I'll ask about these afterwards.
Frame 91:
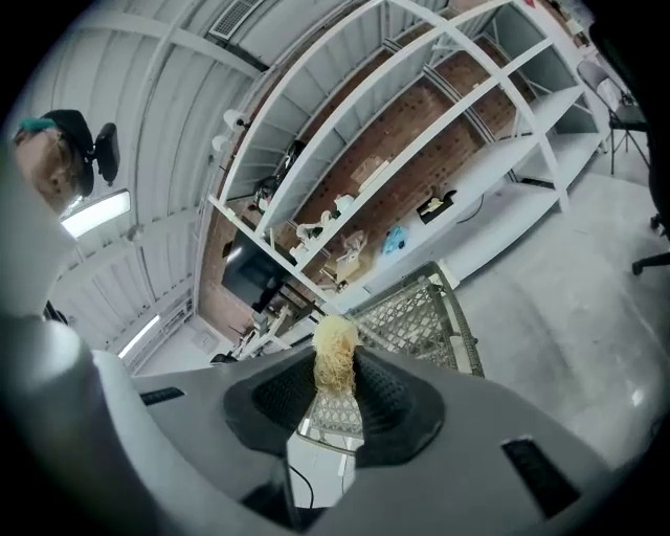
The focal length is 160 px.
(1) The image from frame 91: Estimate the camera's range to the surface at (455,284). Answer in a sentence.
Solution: The estimated depth of the surface at (455,284) from the camera is 87.7 cm.
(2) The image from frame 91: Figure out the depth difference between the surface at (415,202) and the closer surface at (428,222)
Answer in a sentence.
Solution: The distance from the camera to the surface at (415,202) exceeds that to the surface at (428,222) by 44.2 cm.
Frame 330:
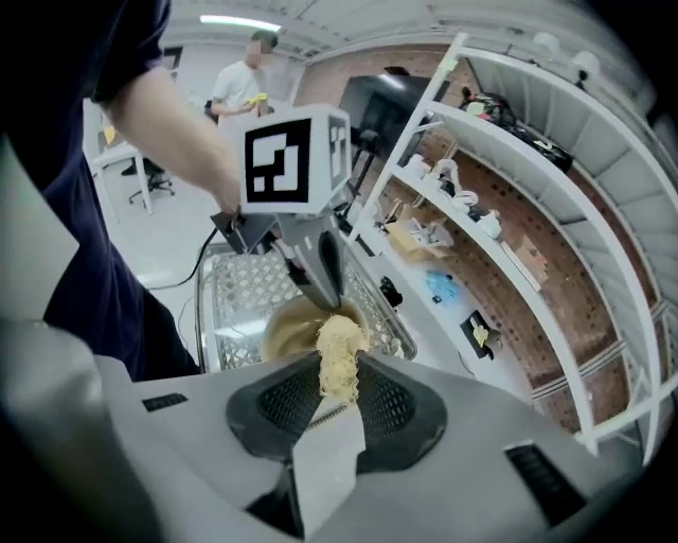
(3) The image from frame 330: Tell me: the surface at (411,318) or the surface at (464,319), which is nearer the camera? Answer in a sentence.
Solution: Comparing the surface at (411,318) and the surface at (464,319), the smaller distance from the camera belongs to the surface at (464,319).
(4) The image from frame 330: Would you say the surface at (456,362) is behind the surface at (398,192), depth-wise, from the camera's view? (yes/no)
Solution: No.
